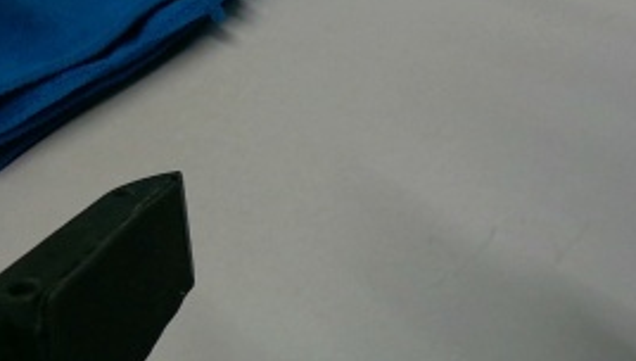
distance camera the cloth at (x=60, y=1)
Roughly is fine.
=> 266 millimetres.
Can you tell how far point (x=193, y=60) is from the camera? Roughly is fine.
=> 228 millimetres.
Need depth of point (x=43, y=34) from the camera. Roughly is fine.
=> 250 millimetres.
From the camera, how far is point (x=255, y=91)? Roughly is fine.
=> 204 millimetres.
